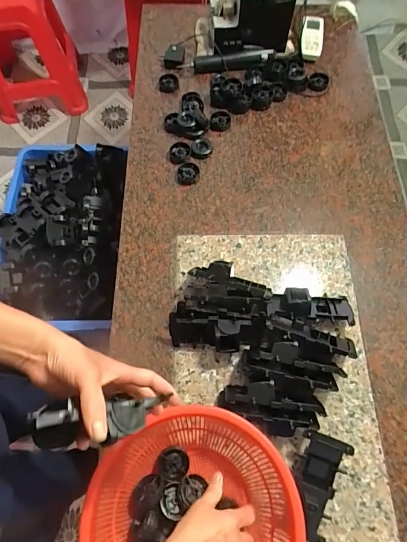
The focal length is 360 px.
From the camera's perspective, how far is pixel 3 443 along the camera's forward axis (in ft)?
1.26

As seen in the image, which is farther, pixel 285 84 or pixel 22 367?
pixel 285 84

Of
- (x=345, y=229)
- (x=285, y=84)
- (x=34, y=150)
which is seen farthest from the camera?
(x=34, y=150)

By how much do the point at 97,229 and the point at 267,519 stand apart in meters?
0.75

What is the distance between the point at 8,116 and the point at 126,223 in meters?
1.38

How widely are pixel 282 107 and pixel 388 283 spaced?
48.7 centimetres

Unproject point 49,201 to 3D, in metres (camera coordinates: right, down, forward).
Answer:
(-0.419, -0.190, 0.989)

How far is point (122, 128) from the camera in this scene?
1.71 m

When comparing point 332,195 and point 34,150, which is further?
point 34,150

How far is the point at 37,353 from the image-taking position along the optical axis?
0.36 meters

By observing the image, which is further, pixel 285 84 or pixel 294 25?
pixel 294 25

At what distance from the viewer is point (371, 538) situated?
52.1 centimetres

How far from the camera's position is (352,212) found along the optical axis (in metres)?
0.75

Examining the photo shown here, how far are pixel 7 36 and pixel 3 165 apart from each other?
19.97 inches

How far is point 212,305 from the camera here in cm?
61.2

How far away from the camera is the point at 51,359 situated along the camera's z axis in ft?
1.18

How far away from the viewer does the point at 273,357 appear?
1.863 ft

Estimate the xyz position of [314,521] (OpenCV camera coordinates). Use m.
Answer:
(0.160, 0.360, 0.520)

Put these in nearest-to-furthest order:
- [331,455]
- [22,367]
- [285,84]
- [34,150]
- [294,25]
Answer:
[22,367] → [331,455] → [285,84] → [294,25] → [34,150]

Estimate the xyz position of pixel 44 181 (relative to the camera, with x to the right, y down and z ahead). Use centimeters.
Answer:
(-46.7, -26.4, 106.9)

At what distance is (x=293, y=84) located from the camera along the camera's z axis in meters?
0.90

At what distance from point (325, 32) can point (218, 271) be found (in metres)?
0.79

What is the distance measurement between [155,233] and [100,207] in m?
0.39
